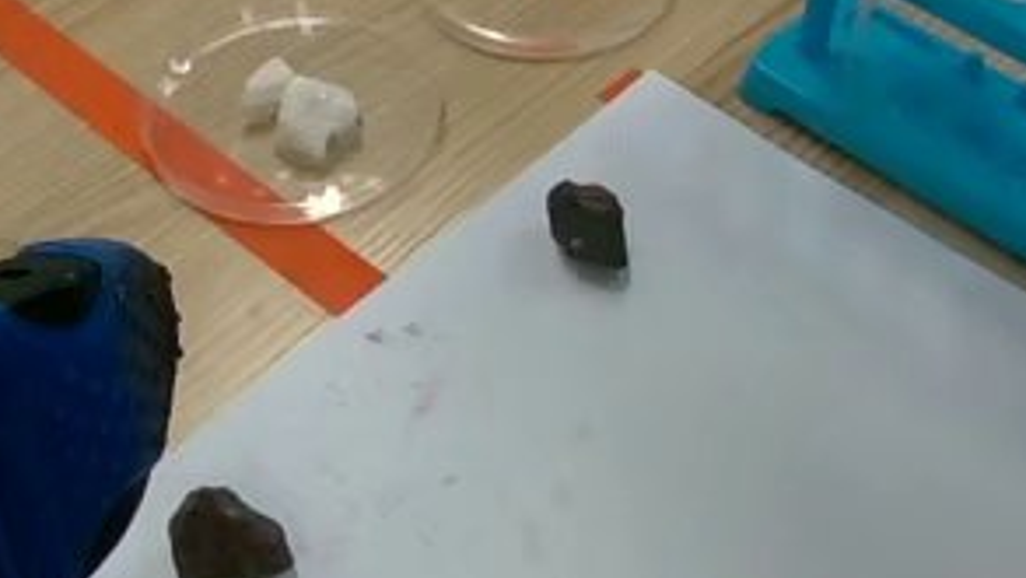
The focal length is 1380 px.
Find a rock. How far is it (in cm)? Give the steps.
Location: (229, 548)
Edge pixels: (174, 546), (282, 531)
Apparent span = sqrt((282 - 174)**2 + (546 - 531)**2) = 109 px
Actual span ~ 2.4 cm
Distance = focal length * actual span / apparent span = 1380 * 2.4 / 109 = 30.4 cm
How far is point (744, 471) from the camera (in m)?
0.357
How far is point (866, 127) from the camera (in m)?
0.417
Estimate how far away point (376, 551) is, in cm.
33.8
